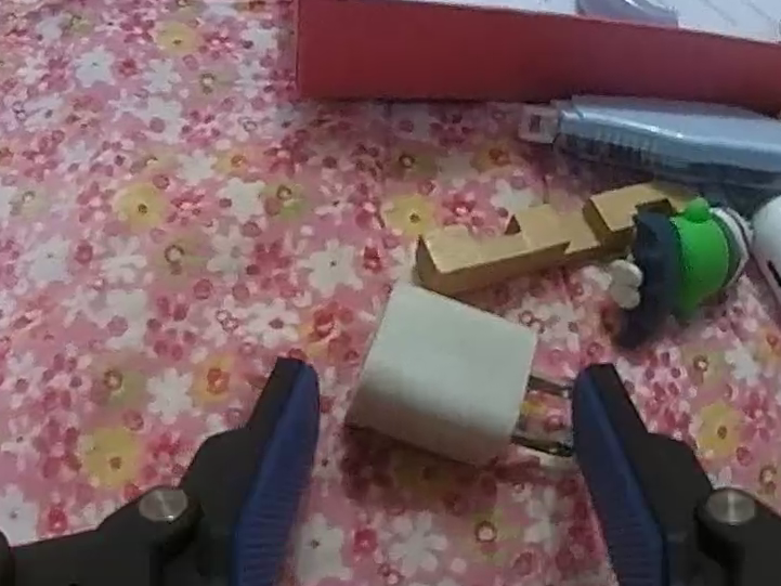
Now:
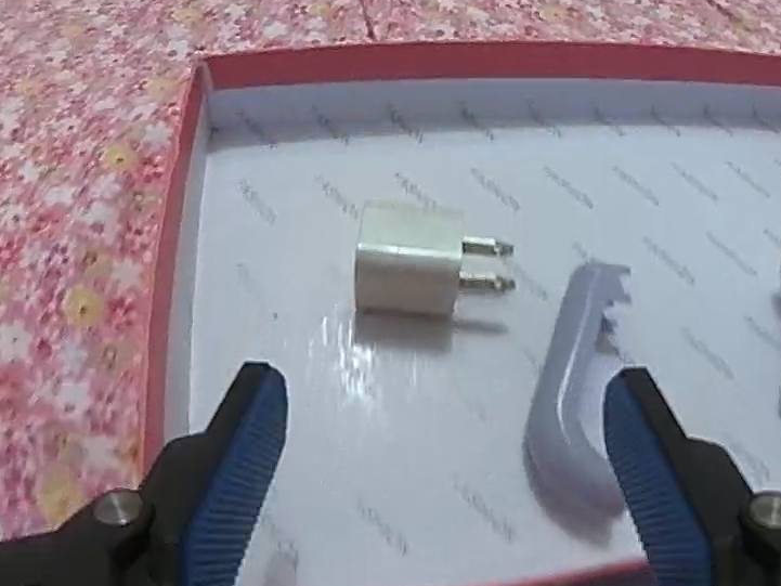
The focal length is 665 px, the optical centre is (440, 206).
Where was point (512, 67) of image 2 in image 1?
out of view
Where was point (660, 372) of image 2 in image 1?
[677, 7]
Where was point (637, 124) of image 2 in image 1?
out of view
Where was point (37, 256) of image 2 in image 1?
out of view
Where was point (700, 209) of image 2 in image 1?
out of view
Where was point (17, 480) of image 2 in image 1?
[136, 24]
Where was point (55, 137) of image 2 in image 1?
out of view
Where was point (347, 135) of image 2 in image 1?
out of view
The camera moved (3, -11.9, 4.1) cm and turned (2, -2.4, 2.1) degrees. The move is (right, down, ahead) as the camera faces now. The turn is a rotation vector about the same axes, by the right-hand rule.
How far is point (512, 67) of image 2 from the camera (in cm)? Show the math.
Match in image 1: out of view, so can't triangulate
Depth by eye ~ 24.1 cm
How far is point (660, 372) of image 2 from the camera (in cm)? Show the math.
Match in image 1: (677, 7)
Lens distortion: too large to triangulate
Depth by eye ~ 18.7 cm
